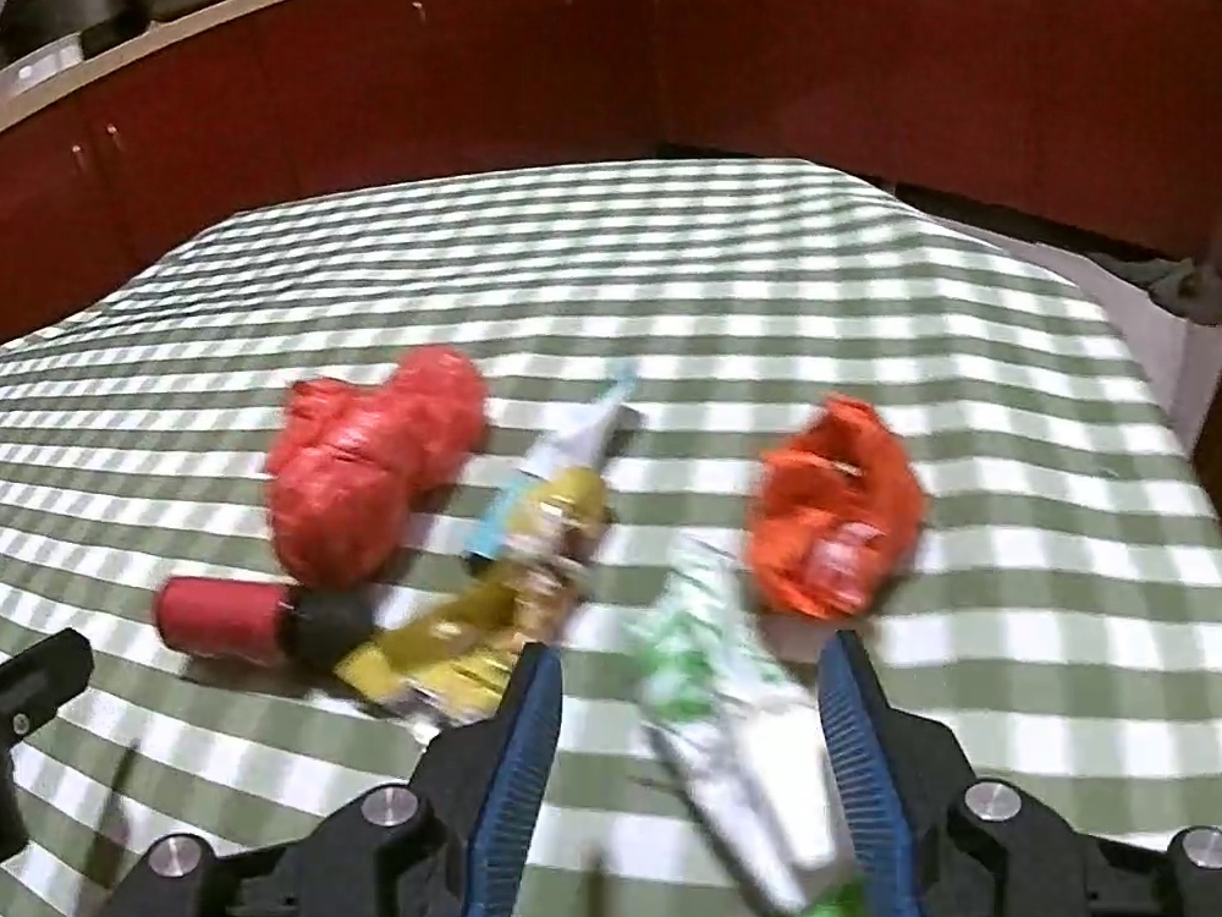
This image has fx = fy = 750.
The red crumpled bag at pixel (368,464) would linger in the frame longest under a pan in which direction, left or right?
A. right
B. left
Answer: B
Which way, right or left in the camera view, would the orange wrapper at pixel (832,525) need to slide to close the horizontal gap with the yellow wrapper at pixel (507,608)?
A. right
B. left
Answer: B
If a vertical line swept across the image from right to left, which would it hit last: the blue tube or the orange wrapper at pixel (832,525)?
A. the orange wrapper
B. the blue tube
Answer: B
